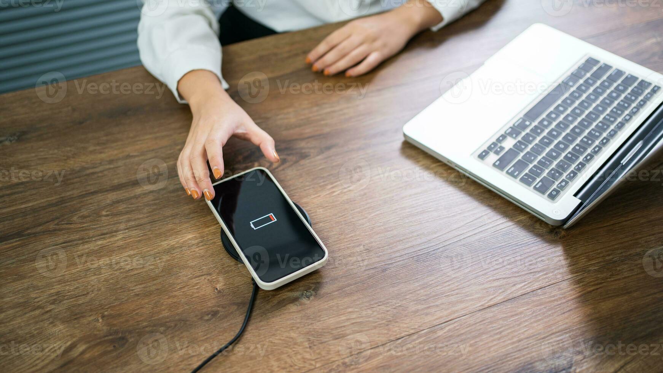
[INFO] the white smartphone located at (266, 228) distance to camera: 61.0 centimeters
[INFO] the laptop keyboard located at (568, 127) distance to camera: 66.9 centimeters
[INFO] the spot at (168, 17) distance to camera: 83.0 centimeters
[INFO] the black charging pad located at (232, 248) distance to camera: 61.0 centimeters
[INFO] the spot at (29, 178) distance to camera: 69.5 centimeters
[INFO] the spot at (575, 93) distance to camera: 70.5 centimeters
